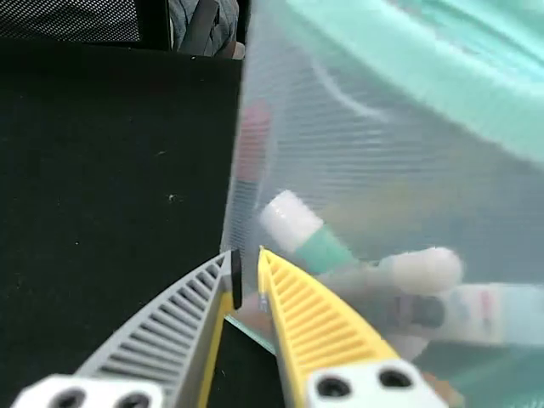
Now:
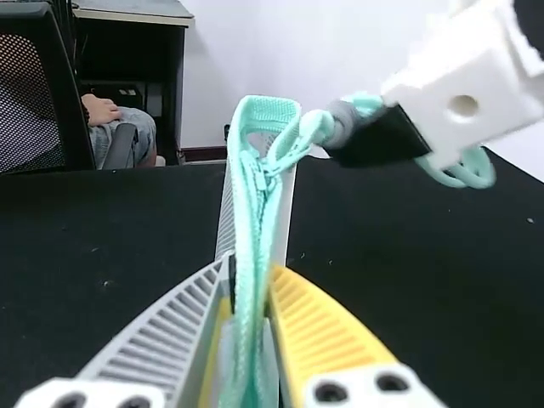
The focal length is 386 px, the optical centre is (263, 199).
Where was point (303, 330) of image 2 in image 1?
on the gripper
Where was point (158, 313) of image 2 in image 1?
on the gripper
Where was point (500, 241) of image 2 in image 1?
out of view
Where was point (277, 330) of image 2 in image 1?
on the gripper
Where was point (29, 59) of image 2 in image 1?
out of view
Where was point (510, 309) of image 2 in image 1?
out of view
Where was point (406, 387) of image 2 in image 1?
on the gripper
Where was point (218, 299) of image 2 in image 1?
on the gripper
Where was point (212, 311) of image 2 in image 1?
on the gripper
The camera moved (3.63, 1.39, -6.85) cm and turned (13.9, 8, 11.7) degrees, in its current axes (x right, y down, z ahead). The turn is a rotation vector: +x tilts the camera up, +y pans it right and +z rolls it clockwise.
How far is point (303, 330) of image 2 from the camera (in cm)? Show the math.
Same point in image 1: it moves with the camera, so can't triangulate
Depth by eye: about 9.7 cm
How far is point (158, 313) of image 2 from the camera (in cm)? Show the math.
Same point in image 1: it moves with the camera, so can't triangulate
Depth by eye: about 10.1 cm
